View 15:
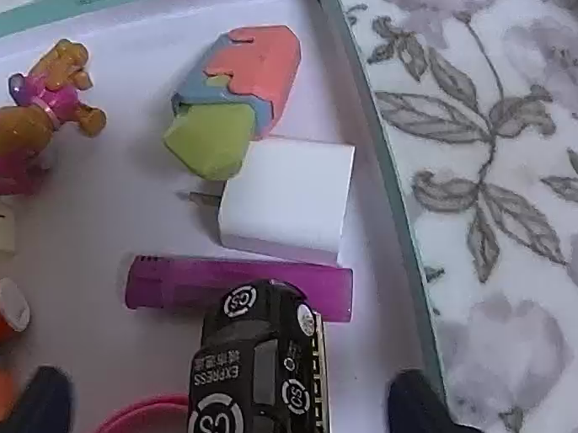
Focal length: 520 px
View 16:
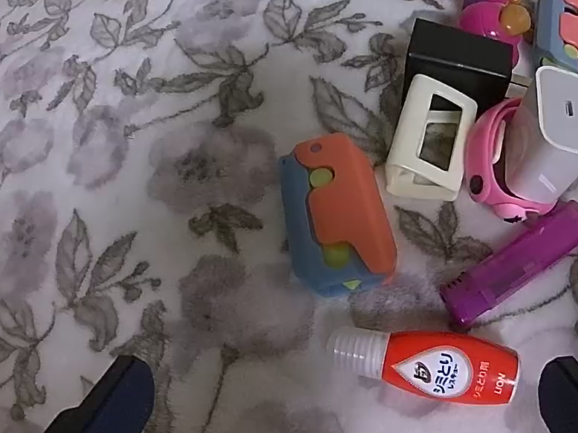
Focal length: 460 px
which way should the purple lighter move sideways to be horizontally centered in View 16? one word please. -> left
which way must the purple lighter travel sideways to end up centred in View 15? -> right
